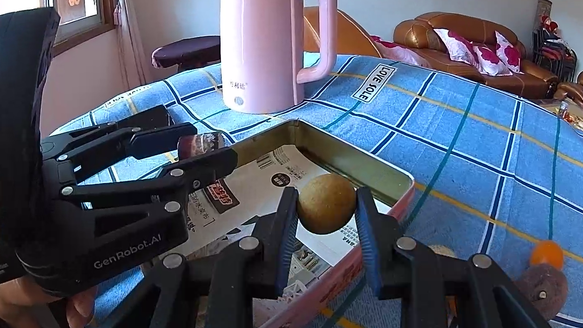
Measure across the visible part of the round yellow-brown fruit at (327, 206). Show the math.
Real size ≈ 2.5 cm
Edge pixels: (316, 177), (336, 230)
Size in the image = √((336 - 316)² + (230 - 177)²) = 57 px
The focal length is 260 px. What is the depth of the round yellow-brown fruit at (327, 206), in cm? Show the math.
Depth = focal length · real size / size in the image = 260 · 2.5 / 57 = 11.4 cm
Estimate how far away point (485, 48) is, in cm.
212.4
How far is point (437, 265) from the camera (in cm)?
6.4
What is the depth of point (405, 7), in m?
2.309
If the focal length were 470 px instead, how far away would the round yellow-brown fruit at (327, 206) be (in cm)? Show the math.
Depth = focal length · real size / size in the image = 470 · 2.5 / 57 = 20.6 cm
